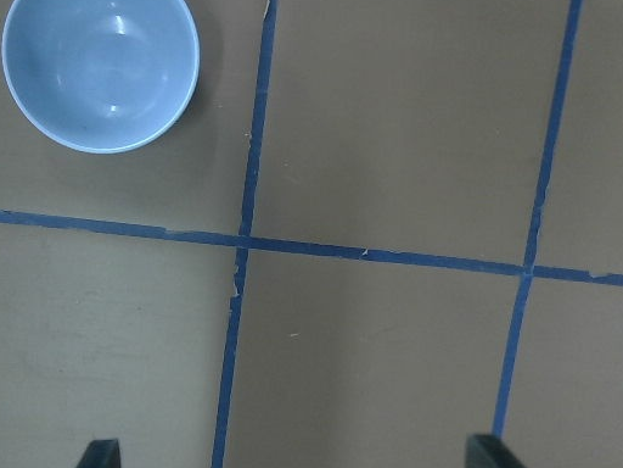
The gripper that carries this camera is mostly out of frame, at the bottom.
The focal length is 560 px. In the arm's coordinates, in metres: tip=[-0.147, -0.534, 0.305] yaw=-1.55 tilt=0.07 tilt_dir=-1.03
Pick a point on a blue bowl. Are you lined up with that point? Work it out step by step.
Blue bowl: at (100, 40)
Spot straight below the gripper: (239, 288)
Error right in the picture ≈ -0.104 m
Error up in the picture ≈ 0.196 m
Picture right, in the arm's axes = (cos(yaw), sin(yaw)) = (cos(-1.55), sin(-1.55)) = (0.021, -1.000)
Picture up, in the arm's axes = (-sin(yaw), cos(yaw)) = (1.000, 0.021)
Move = error right × picture right + error up × picture up = -0.104 × (0.021, -1.000) + 0.196 × (1.000, 0.021) = (0.194, 0.108) m
New position = tip + move = (-0.147, -0.534) + (0.194, 0.108) = (0.047, -0.426) m
Length of the move = √(0.194² + 0.108²) = 0.222 m
Lined up (within 0.02 m)? 0.222 ≥ 0.02, so no
